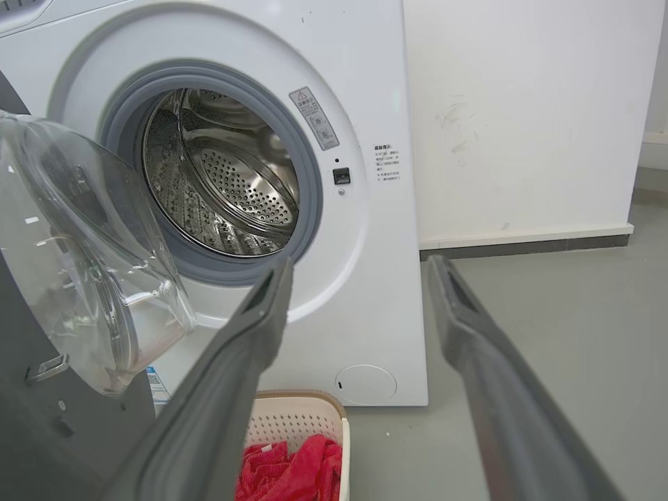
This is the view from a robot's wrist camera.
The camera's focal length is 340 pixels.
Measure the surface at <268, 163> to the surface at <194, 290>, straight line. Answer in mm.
Looks like 406mm.
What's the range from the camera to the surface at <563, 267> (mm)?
Its depth is about 999mm.
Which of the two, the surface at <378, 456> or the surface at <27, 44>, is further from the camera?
The surface at <378, 456> is further.
